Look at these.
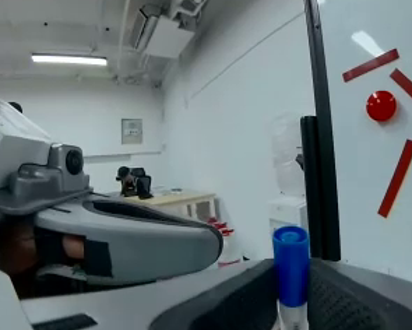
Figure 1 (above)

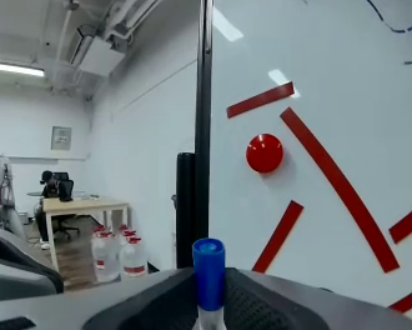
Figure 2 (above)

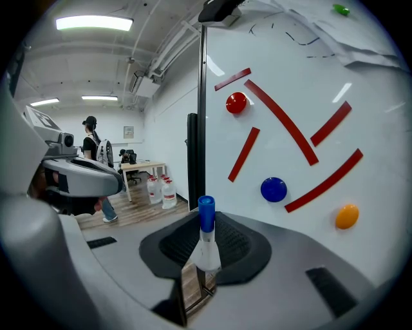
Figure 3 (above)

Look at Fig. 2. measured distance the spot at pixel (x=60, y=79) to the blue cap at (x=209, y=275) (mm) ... 5061
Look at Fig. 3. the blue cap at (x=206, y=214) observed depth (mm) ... 98
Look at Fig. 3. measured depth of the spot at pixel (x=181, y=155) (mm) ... 1856
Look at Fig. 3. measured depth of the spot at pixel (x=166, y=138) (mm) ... 2289
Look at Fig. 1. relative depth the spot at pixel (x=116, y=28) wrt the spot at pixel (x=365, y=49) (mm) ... 3034
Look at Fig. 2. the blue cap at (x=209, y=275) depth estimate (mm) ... 95
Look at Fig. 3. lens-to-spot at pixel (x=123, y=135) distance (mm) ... 3274
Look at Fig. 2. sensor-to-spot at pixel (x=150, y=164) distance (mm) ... 2058
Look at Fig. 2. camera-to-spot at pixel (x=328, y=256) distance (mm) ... 103
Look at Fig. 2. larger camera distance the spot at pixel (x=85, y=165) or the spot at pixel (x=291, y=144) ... spot at pixel (x=85, y=165)
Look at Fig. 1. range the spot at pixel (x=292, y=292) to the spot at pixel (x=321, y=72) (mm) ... 226
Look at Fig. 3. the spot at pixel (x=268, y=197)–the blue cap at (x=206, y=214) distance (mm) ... 72
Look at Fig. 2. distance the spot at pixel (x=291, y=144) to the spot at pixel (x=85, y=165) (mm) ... 4826
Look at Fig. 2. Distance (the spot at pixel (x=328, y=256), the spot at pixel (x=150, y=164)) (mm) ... 2078
